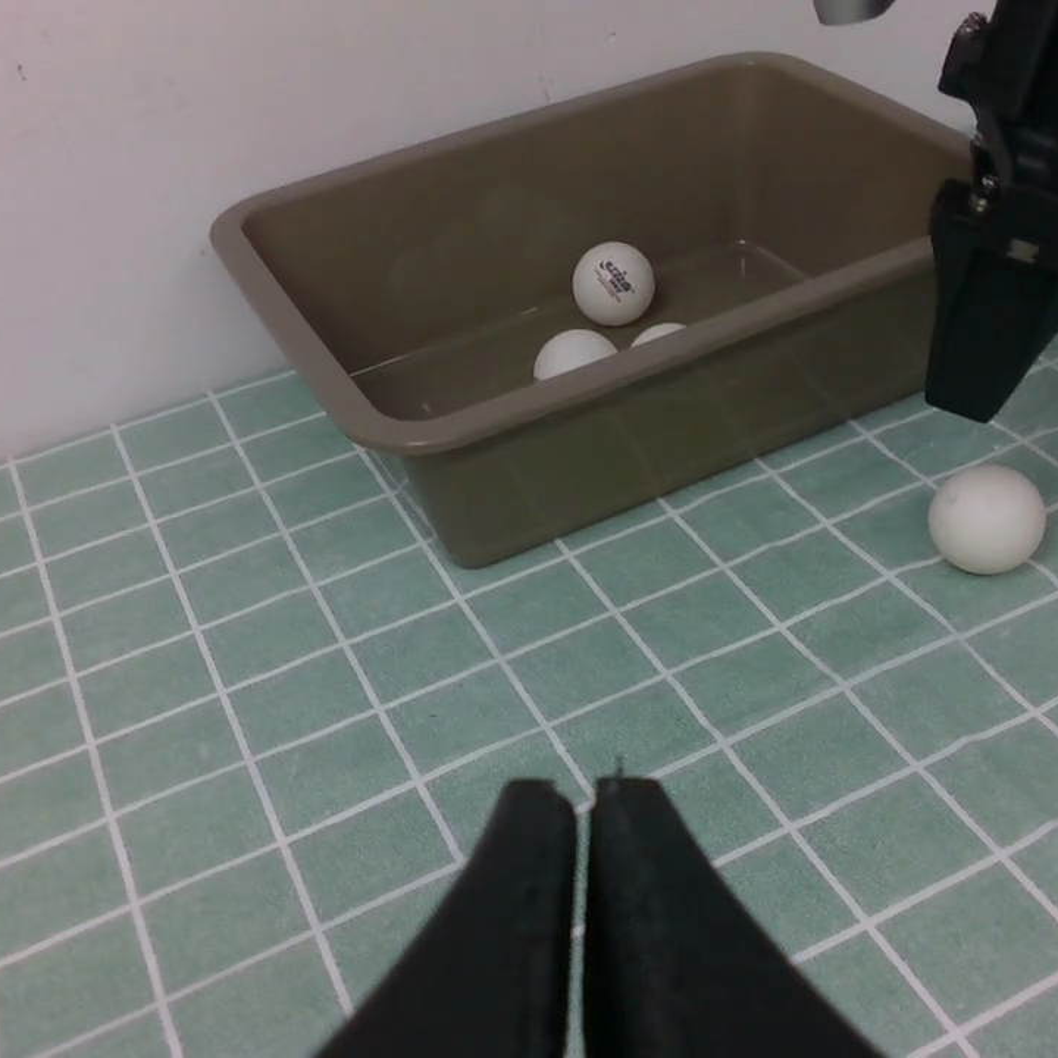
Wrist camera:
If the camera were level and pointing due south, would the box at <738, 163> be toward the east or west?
west

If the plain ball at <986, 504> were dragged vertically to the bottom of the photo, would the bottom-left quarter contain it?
no

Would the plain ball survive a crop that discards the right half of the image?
no

